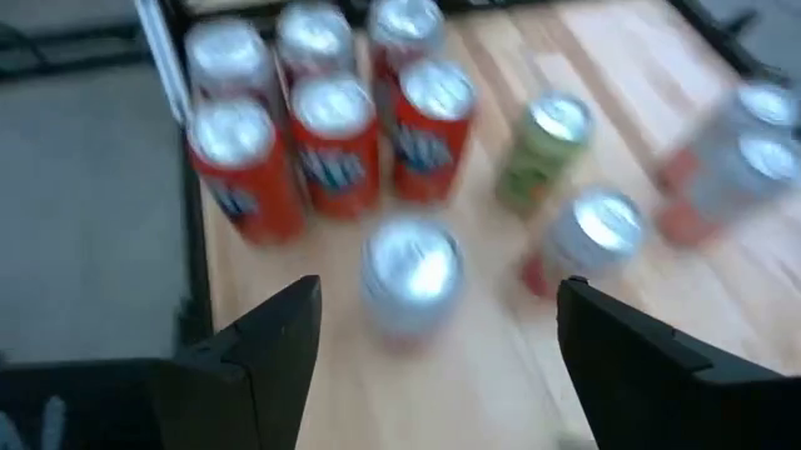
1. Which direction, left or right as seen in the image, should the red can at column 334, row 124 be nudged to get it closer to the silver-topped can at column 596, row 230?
right
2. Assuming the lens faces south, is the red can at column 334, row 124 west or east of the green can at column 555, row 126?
east
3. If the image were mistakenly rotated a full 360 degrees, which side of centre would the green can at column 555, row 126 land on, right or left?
right
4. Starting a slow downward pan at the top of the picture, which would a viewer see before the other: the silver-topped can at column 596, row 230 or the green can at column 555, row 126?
the green can
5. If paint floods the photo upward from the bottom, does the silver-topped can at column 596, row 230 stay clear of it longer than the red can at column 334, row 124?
no
